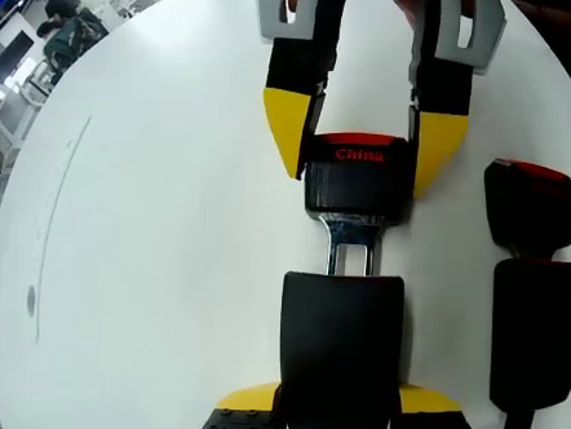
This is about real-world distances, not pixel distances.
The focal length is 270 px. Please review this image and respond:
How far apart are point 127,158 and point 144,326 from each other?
0.145m

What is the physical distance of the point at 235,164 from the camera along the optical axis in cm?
17.3

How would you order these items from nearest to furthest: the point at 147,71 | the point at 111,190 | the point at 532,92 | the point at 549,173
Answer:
1. the point at 549,173
2. the point at 532,92
3. the point at 111,190
4. the point at 147,71

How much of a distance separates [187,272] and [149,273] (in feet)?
0.115

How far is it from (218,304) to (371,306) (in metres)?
0.089

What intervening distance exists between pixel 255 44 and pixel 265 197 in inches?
6.39

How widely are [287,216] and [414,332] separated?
0.090m

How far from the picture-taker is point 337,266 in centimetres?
13.2

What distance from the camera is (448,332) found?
10.7 cm

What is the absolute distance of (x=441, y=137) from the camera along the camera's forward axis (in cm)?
10.0

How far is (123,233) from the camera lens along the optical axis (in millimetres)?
187

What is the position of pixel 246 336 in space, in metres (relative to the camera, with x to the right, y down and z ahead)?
(-0.023, 0.064, 0.136)

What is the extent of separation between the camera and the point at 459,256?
0.387 feet

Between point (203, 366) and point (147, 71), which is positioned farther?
point (147, 71)

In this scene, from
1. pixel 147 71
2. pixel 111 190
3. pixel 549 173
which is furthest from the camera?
pixel 147 71

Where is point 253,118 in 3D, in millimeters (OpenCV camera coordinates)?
(-24, -67, 184)

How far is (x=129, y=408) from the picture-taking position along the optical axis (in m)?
0.142

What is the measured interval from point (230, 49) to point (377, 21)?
137 millimetres

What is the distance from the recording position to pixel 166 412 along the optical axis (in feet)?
0.438

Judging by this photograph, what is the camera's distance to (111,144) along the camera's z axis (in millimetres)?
235

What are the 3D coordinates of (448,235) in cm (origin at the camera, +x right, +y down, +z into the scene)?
(8.4, 0.9, 12.3)

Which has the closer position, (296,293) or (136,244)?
(296,293)

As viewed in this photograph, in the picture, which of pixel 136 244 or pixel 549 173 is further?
pixel 136 244
